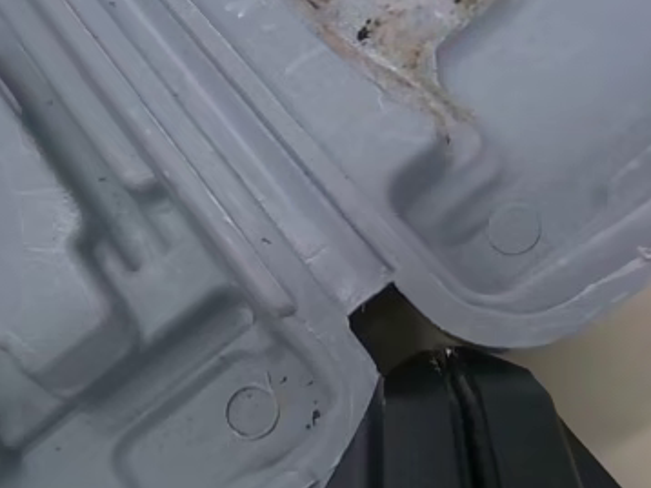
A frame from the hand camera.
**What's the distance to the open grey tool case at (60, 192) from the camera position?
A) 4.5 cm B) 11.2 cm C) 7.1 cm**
B)

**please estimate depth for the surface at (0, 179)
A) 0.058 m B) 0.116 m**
B)

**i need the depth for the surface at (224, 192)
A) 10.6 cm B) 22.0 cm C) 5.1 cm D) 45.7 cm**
A)

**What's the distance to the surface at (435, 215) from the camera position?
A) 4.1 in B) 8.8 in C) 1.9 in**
A)

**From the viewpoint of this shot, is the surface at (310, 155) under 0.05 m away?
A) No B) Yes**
A)

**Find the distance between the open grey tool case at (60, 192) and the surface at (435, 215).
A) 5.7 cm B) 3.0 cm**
A)

